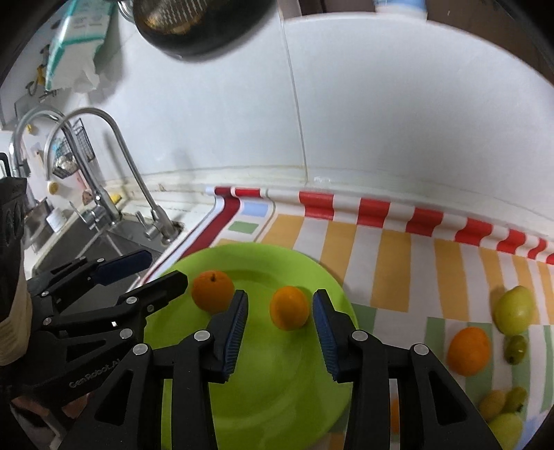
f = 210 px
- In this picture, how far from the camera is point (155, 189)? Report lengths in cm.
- 40.0cm
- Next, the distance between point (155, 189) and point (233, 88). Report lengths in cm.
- 29.4cm
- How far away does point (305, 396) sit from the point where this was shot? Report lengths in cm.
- 11.9cm
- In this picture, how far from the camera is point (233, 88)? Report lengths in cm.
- 21.1cm
